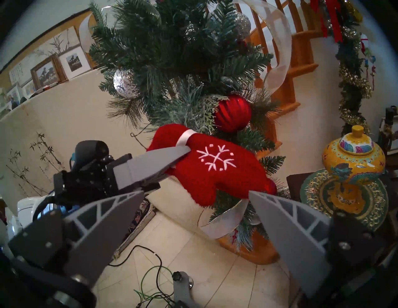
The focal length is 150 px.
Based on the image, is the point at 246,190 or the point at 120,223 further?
the point at 246,190

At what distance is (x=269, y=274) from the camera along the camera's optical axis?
75.5 centimetres

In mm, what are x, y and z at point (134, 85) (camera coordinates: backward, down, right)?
(-322, -149, -137)

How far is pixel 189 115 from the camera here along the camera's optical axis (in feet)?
0.799

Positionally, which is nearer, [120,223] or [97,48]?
[120,223]

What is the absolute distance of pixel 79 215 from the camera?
65 millimetres

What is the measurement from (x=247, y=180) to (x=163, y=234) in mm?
1440

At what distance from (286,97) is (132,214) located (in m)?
1.003

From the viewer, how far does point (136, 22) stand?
9.54 inches

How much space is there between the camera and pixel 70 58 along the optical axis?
3.936ft

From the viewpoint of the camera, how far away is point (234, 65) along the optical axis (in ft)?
0.832

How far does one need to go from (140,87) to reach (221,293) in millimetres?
1105

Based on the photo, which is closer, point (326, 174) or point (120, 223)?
point (120, 223)

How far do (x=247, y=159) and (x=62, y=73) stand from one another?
6.188 feet

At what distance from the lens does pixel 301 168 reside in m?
1.019

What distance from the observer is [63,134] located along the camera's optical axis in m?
1.142

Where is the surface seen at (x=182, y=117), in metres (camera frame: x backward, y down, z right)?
(-0.237, -0.055, -0.022)
